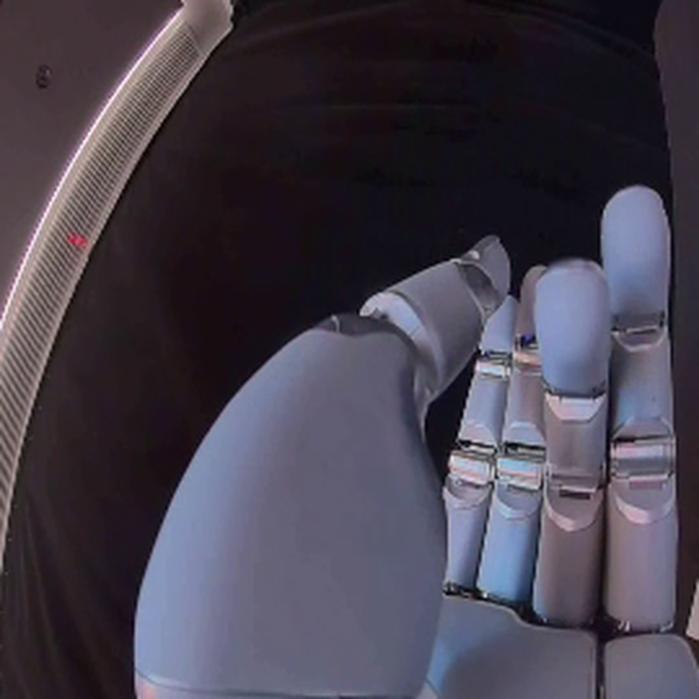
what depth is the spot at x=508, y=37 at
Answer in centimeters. about 63.7cm
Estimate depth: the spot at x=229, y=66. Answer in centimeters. about 121.3cm
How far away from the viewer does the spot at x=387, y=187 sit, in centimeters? about 63.6cm
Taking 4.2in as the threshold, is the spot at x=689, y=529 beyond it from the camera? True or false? true
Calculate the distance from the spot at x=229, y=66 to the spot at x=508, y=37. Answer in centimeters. about 106.2cm
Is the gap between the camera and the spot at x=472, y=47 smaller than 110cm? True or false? true
